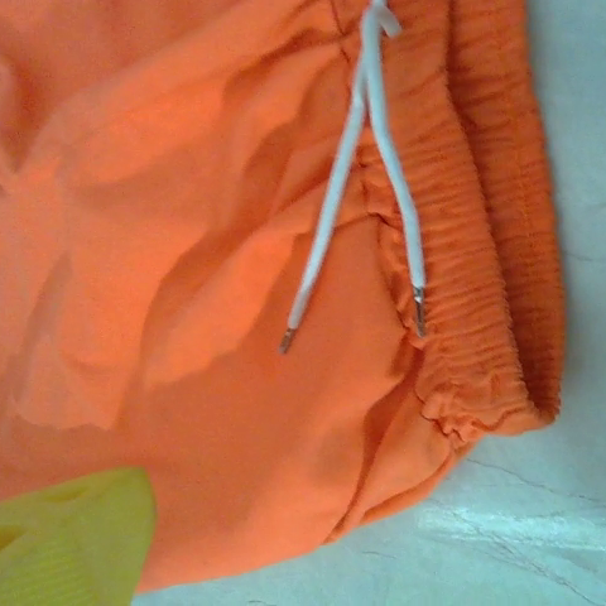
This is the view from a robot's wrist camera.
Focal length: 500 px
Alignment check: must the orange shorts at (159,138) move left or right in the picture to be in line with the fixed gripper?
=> Right.
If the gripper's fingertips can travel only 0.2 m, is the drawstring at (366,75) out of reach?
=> No.
